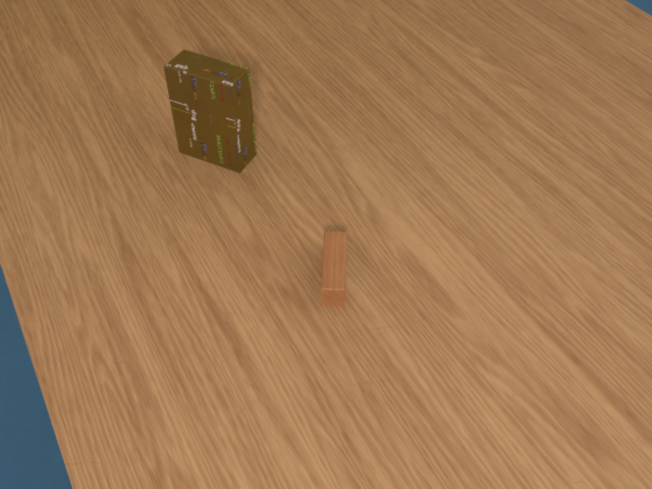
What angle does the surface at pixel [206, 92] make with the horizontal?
90 deg

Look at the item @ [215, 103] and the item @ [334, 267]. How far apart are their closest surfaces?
12.4 centimeters

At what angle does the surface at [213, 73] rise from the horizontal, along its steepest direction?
0 deg

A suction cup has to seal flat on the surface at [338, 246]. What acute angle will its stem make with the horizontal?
90 deg

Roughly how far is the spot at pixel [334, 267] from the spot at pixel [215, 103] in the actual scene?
18.5 centimeters

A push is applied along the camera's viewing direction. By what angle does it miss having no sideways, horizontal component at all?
44 deg

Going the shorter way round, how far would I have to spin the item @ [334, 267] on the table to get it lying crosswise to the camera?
88 deg

